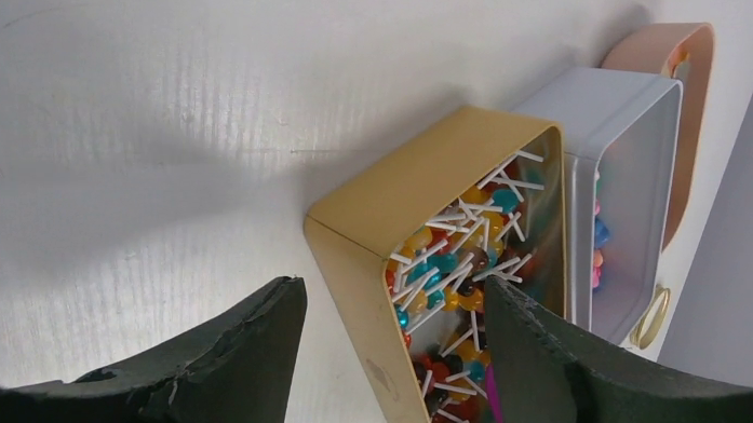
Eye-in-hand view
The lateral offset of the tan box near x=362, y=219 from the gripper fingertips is 1 centimetre left.
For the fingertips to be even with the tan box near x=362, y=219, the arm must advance 3 centimetres.
